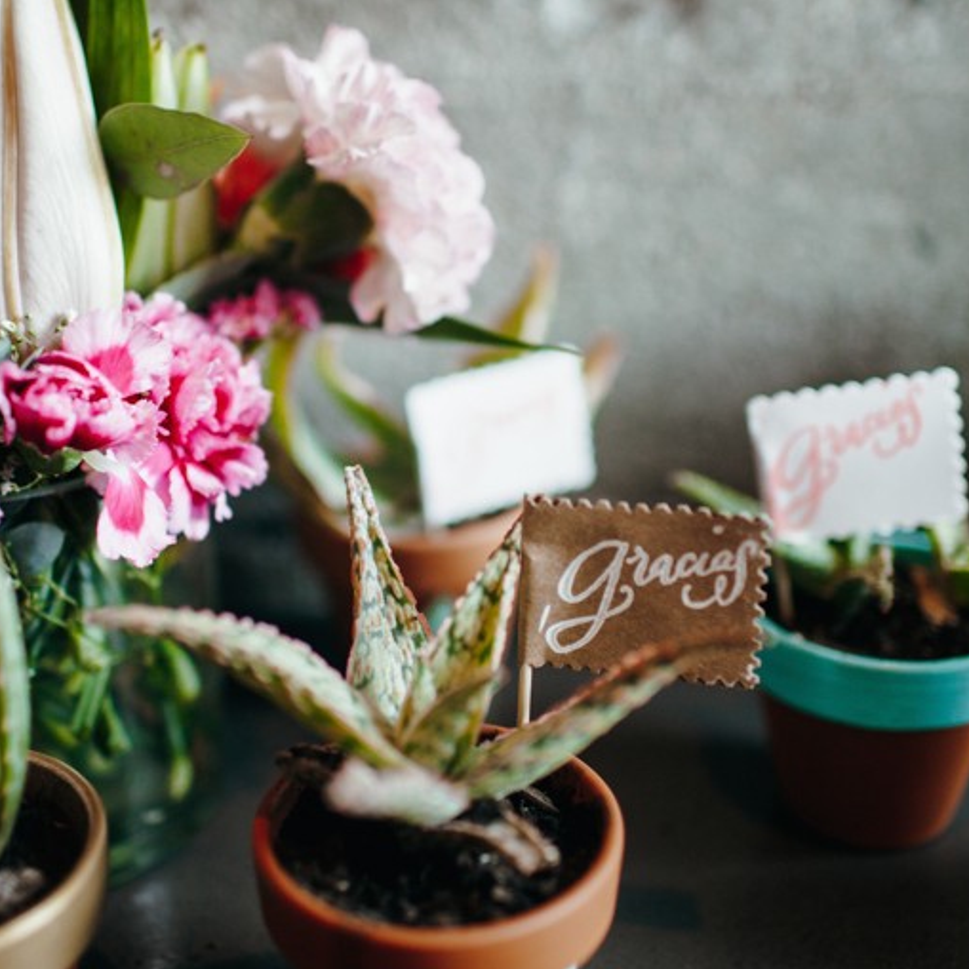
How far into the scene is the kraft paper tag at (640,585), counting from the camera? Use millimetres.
I'd estimate 415 mm.
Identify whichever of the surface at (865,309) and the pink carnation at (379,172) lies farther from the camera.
I'd go with the surface at (865,309).
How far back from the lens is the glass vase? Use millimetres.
482 mm or so.
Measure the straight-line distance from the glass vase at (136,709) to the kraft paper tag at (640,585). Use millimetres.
The distance is about 142 mm.
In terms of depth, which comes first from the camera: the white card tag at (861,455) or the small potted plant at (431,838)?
The small potted plant, it seems.
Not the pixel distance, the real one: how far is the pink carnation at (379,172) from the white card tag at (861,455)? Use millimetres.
Looks like 143 mm.
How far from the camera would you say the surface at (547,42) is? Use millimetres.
The surface at (547,42) sits about 581 mm away.
